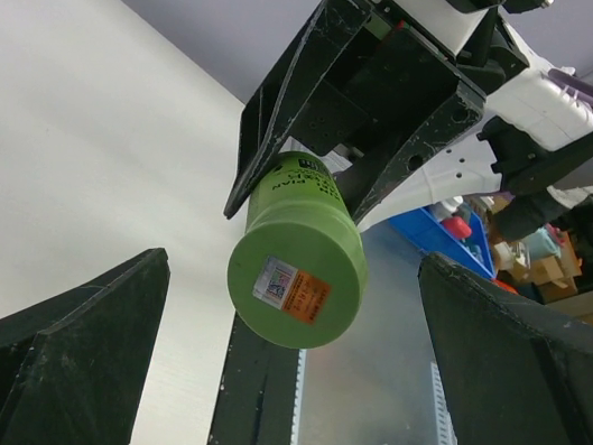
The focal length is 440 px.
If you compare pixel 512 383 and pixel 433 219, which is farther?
pixel 433 219

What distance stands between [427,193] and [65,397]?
507mm

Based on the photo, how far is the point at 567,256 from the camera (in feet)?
13.442

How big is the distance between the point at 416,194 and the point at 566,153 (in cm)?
16.6

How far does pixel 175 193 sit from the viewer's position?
58.2 centimetres

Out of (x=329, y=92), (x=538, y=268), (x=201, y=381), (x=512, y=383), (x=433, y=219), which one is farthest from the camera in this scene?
(x=538, y=268)

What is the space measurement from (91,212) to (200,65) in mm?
419

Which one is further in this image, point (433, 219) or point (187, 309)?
point (433, 219)

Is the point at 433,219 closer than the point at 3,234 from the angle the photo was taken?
No

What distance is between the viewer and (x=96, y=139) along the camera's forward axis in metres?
0.524

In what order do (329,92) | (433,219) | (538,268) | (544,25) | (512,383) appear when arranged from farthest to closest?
(538,268), (433,219), (544,25), (329,92), (512,383)

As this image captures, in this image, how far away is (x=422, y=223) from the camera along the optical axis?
95.9 centimetres

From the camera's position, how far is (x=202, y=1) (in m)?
0.705

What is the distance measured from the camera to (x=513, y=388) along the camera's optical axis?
0.087m

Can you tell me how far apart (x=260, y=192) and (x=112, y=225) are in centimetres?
35.1

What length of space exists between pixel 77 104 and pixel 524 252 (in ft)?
12.340

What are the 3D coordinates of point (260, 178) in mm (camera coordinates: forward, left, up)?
(222, 18, 22)

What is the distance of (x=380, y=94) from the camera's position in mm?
236

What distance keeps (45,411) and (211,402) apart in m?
0.455

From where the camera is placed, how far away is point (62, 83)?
1.701 ft

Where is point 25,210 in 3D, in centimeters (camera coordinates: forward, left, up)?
(43.0, 27.2, 1.2)

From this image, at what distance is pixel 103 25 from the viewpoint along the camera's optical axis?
0.608m

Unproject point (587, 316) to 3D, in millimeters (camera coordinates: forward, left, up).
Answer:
(4376, -2881, -929)
